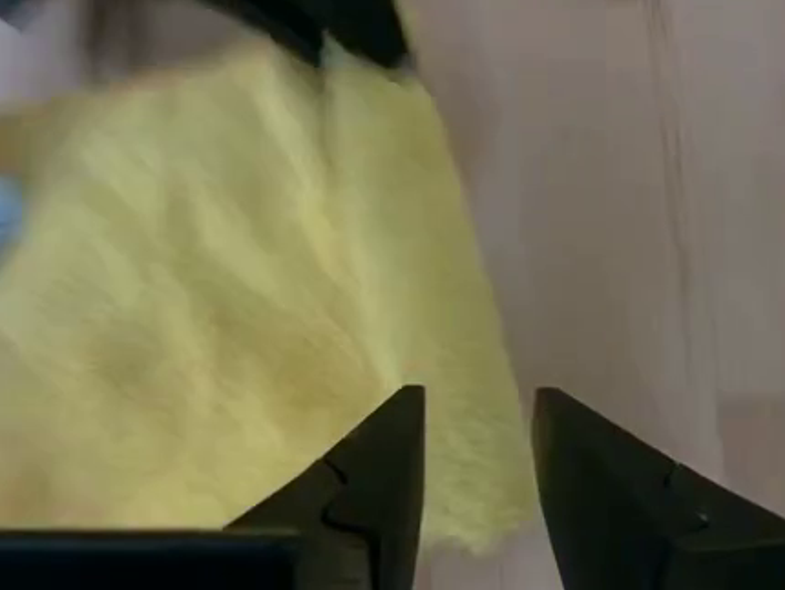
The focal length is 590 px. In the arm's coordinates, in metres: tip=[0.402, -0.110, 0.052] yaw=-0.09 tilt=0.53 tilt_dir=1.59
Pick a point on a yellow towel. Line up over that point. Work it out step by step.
Yellow towel: pixel (238, 282)
Going straight down, the gripper lands at: (486, 419)
Offset right in the picture ≈ -0.069 m
Offset up in the picture ≈ 0.038 m
Picture right, in the arm's axes = (cos(yaw), sin(yaw)) = (cos(-0.09), sin(-0.09)) = (0.996, -0.090)
Picture up, in the arm's axes = (-sin(yaw), cos(yaw)) = (0.090, 0.996)
Move = offset right × picture right + offset up × picture up = -0.069 × (0.996, -0.090) + 0.038 × (0.090, 0.996) = (-0.065, 0.044) m
Target = tip + move = (0.402, -0.110) + (-0.065, 0.044) = (0.337, -0.066) m
Distance to move = √((-0.065)² + 0.044²) = 0.078 m
Lined up already (within 0.02 m)? 0.078 ≥ 0.02, so no
